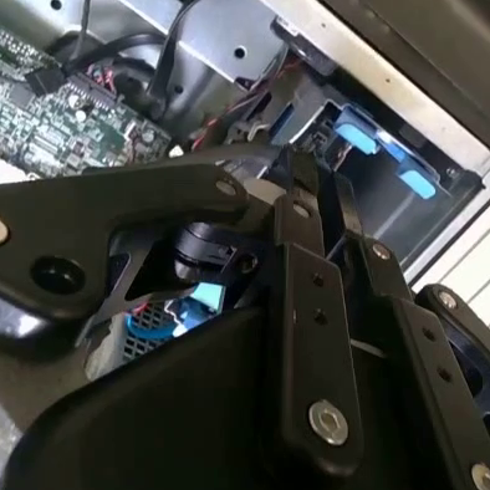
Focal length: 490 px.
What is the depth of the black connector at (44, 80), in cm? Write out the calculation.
Actual size ≈ 2.0 cm
Opposite edges: (28, 85), (66, 75)
Size in pixels = √((66 - 28)² + (85 - 75)²) = 39 px
Depth = focal length × actual size / size in pixels = 490 × 2.0 / 39 = 25.1 cm
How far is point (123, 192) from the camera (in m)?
0.09
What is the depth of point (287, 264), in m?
0.09
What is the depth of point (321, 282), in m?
0.09
